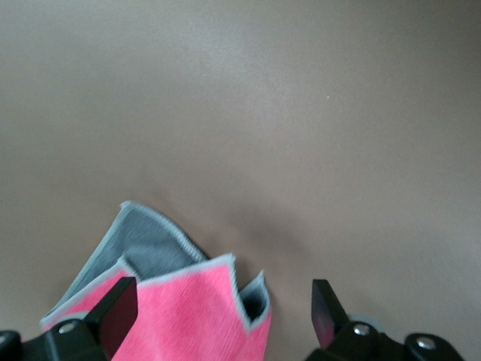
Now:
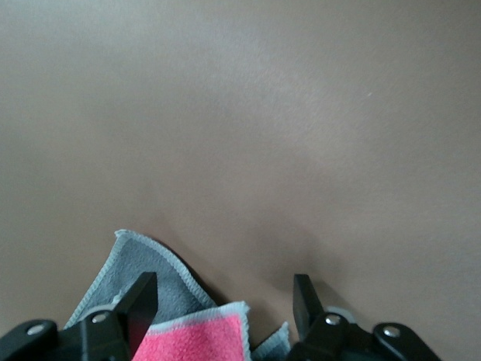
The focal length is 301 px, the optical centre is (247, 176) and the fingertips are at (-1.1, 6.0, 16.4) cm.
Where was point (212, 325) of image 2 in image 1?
[205, 274]
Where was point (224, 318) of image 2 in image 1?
[216, 268]
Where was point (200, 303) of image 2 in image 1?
[194, 260]
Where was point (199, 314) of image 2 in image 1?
[194, 267]
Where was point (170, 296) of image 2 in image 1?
[168, 255]
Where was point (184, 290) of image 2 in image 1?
[180, 250]
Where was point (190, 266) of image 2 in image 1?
[185, 230]
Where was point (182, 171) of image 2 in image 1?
[177, 153]
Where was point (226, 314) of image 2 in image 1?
[217, 264]
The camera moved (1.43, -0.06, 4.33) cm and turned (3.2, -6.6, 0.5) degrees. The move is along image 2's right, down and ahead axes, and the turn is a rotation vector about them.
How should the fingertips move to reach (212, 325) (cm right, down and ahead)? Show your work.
Match in image 1: (205, 274)
Lens distortion: small
Corrected for the turn = (205, 274) rotated by (-3.2, 6.6, -0.5) degrees = (240, 292)
Shift in y = 292 - 325 = -33 px
Pixels from centre = 292 - 176 = 116 px
Depth = (focal length * move down - pixels from centre * move ahead) / shift = (301 * (-0.06) - 116 * 4.33) / (-33) = (-18.06 - 502.28) / (-33) = -520.34 / (-33) = 15.8 cm
Right of the camera = (x - centre x) * depth / focal length = (212 - 247) * 15.8 / 301 = -1.8 cm
Down from the camera = (y - centre y) * depth / focal length = (325 - 176) * 15.8 / 301 = 7.8 cm
Offset = (right, down, depth) - fingertips = (-1.8, 7.8, 15.8) - (-1.1, 6.0, 16.4) = (-0.7, 1.8, -0.6) cm
If I closed now, would that point be between the fingertips? no
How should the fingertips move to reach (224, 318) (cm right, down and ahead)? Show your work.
Match in image 1: (216, 268)
Lens distortion: small
Corrected for the turn = (216, 268) rotated by (-3.2, 6.6, -0.5) degrees = (251, 286)
Shift in y = 286 - 318 = -32 px
Pixels from centre = 286 - 176 = 110 px
Depth = (focal length * move down - pixels from centre * move ahead) / shift = (301 * (-0.06) - 110 * 4.33) / (-32) = (-18.06 - 476.3) / (-32) = -494.36 / (-32) = 15.4 cm
Right of the camera = (x - centre x) * depth / focal length = (224 - 247) * 15.4 / 301 = -1.2 cm
Down from the camera = (y - centre y) * depth / focal length = (318 - 176) * 15.4 / 301 = 7.3 cm
Offset = (right, down, depth) - fingertips = (-1.2, 7.3, 15.4) - (-1.1, 6.0, 16.4) = (-0.1, 1.3, -1.0) cm
If I closed now, would that point be between the fingertips? maybe
